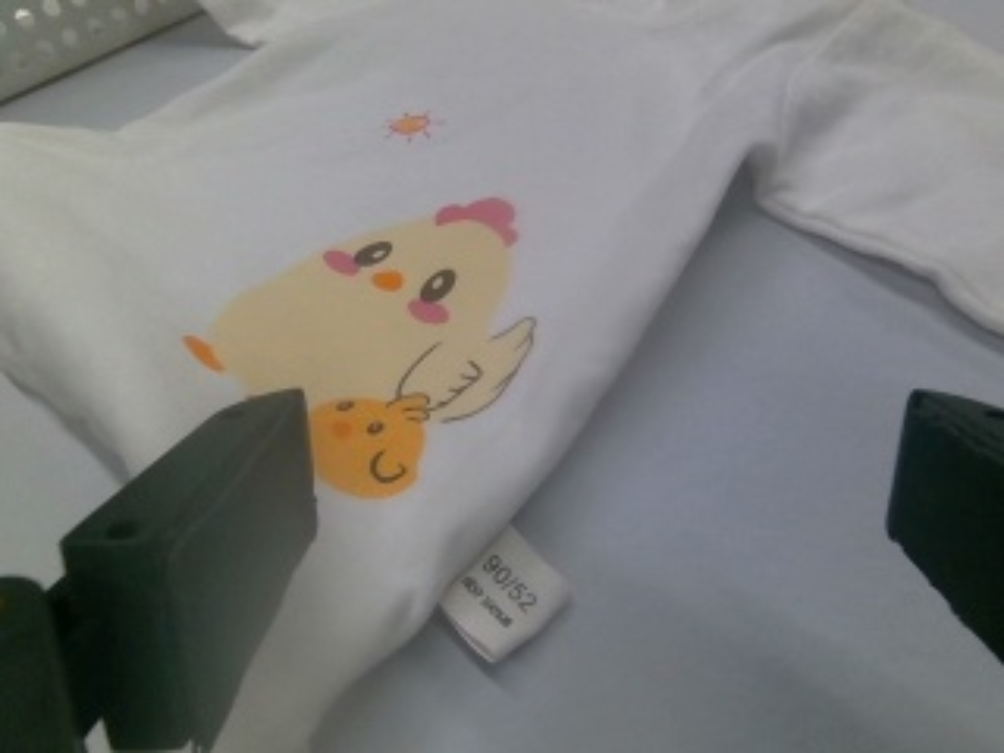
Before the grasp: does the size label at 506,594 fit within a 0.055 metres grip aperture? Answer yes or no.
Yes.

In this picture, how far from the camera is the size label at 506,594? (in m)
0.144

